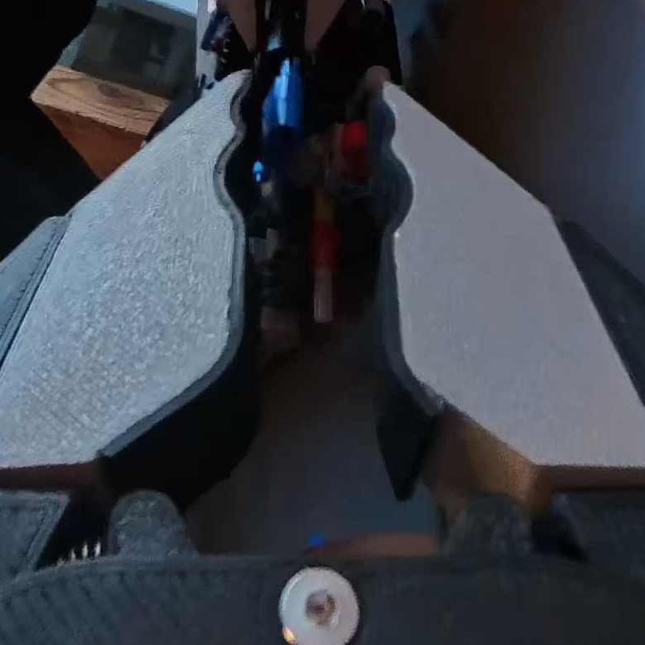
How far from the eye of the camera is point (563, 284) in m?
0.086

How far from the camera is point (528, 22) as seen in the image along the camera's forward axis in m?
0.158

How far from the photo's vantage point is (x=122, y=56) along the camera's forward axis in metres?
4.364

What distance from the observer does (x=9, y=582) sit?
62mm

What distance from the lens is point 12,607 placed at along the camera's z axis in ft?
0.186

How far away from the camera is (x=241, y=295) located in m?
0.084

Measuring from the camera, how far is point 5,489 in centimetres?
6.8

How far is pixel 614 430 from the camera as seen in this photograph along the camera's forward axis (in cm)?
7.2

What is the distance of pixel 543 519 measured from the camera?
70 millimetres
